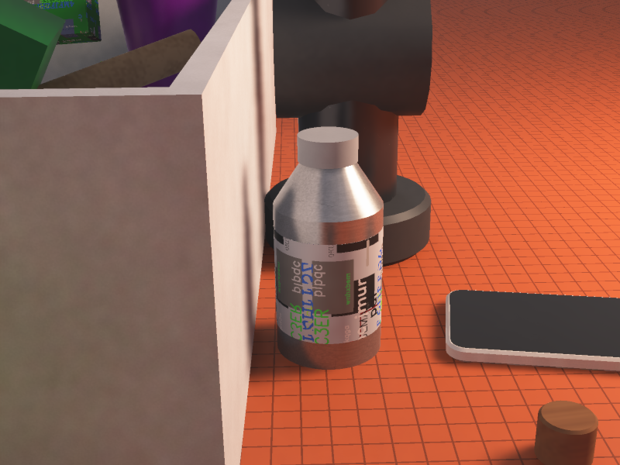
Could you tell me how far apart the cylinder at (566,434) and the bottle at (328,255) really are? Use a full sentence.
The 3D distance between the cylinder at (566,434) and the bottle at (328,255) comes to 0.134 m.
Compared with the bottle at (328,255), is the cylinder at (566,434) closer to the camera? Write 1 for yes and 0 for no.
1
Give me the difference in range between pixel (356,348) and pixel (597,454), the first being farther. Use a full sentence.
Depth-wise, pixel (356,348) exceeds pixel (597,454) by 0.066 m.
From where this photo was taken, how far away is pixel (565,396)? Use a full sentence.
The camera is separated from pixel (565,396) by 0.394 m.
